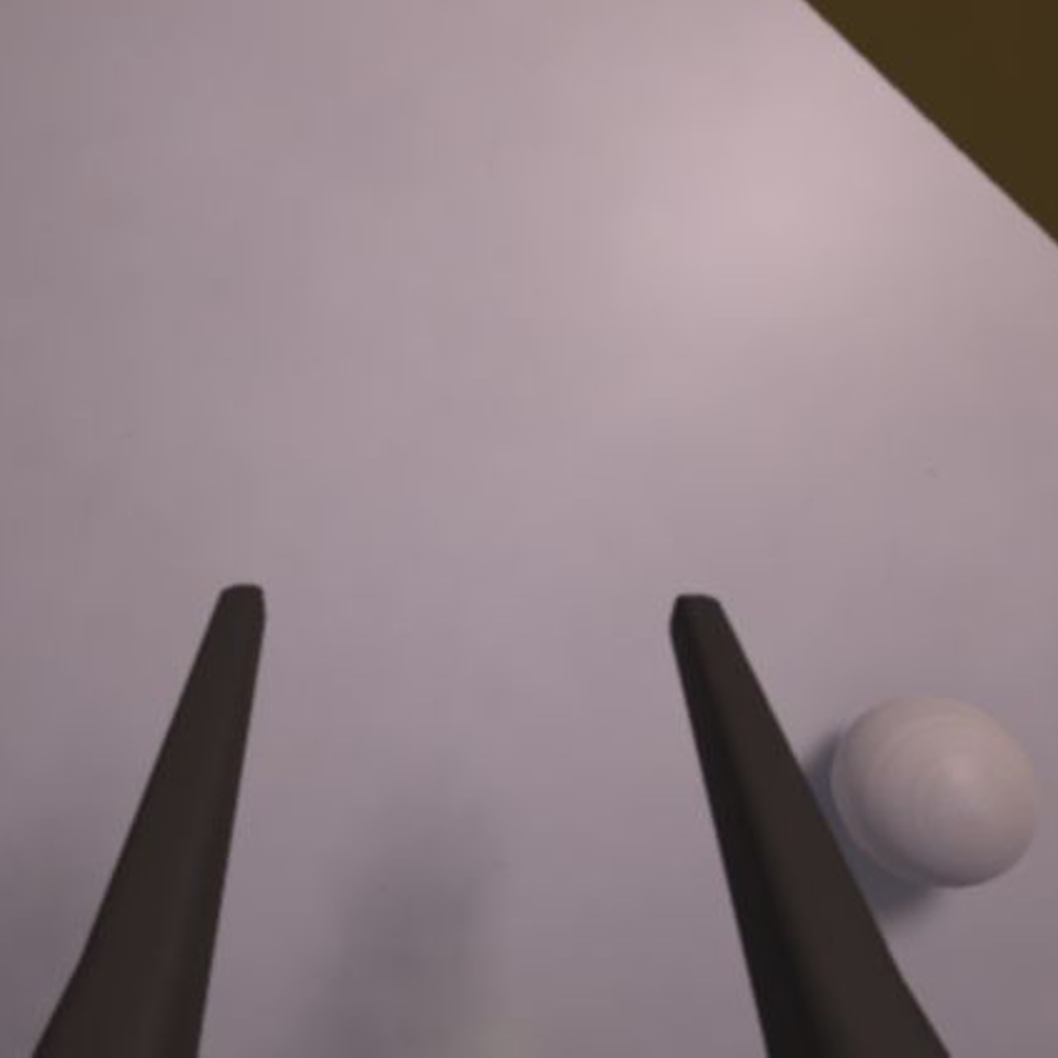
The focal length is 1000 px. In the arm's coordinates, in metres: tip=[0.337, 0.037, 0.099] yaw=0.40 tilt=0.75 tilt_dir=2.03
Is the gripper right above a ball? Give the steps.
Ball: pixel (936, 791)
Where the gripper would land if lowered straight down: (466, 583)
Offset right in the image ≈ 0.102 m
Offset up in the image ≈ -0.041 m
Image right, in the arm's axes = (cos(yaw), sin(yaw)) = (cos(0.40), sin(0.40)) = (0.921, 0.389)
Image up, in the arm's axes = (-sin(yaw), cos(yaw)) = (-0.389, 0.921)
Move = offset right × image right + offset up × image up = 0.102 × (0.921, 0.389) + (-0.041) × (-0.389, 0.921) = (0.110, 0.002) m
New position = tip + move = (0.337, 0.037) + (0.110, 0.002) = (0.447, 0.039) m
Length of the move = √(0.110² + 0.002²) = 0.110 m
Lined up (within 0.02 m)? 0.110 ≥ 0.02, so no
